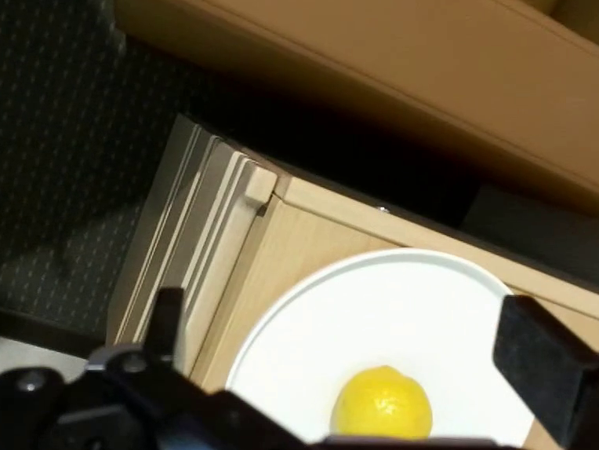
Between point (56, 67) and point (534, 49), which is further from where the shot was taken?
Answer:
point (56, 67)
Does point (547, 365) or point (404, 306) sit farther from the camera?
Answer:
point (404, 306)
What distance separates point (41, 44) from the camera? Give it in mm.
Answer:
992
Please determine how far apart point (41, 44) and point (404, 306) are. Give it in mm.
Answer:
849
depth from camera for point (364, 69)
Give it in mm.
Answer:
430
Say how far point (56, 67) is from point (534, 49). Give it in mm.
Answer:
838
